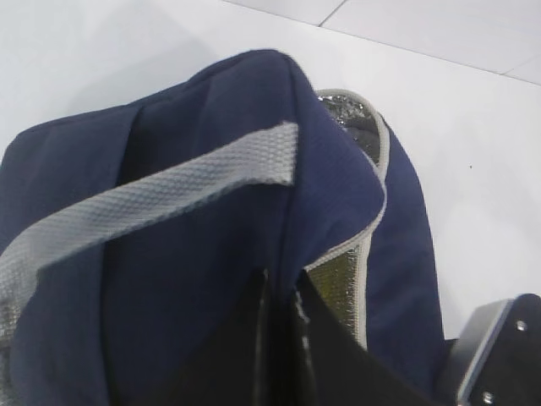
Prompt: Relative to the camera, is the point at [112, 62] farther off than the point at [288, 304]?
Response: yes

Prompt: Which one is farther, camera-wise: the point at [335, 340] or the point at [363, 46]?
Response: the point at [363, 46]

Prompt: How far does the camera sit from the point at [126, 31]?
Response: 38.1 centimeters

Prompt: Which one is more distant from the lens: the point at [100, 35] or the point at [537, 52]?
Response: the point at [537, 52]

